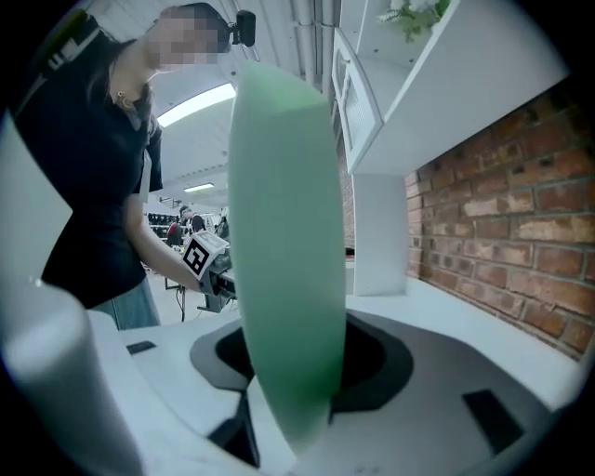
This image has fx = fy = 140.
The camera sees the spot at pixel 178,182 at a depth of 366.2cm.
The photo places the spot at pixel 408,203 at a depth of 57.6cm.
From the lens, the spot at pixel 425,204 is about 46.0cm away.
